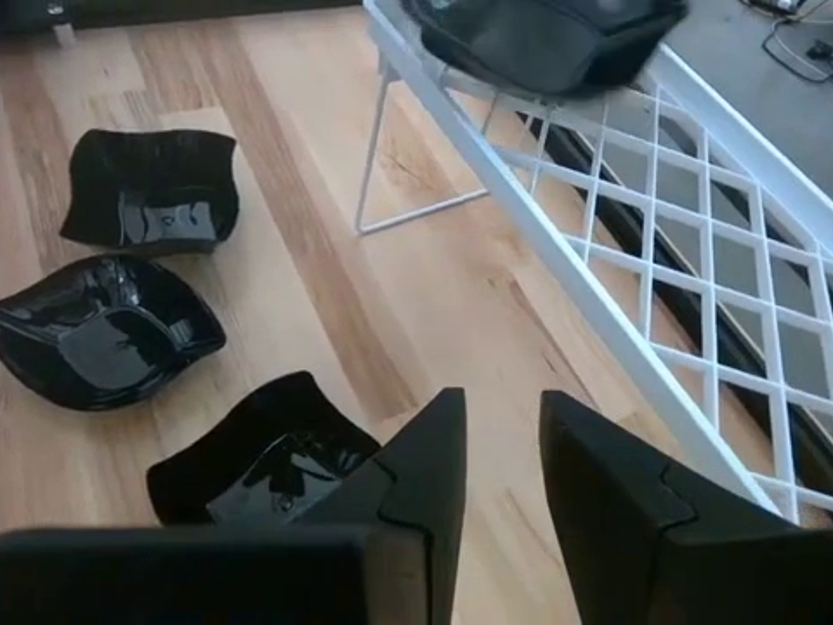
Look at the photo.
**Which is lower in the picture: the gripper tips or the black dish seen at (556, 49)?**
The gripper tips

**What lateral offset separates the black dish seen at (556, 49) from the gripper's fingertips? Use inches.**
1.2 inches right

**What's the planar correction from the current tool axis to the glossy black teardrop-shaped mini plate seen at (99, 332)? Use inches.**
7.2 inches left and 1.9 inches down

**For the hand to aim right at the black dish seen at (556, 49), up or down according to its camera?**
Up

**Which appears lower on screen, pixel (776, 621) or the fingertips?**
Pixel (776, 621)

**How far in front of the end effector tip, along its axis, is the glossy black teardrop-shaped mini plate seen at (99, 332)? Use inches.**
Approx. 6.3 inches

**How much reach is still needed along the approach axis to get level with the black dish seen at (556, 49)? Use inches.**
Approx. 5.7 inches

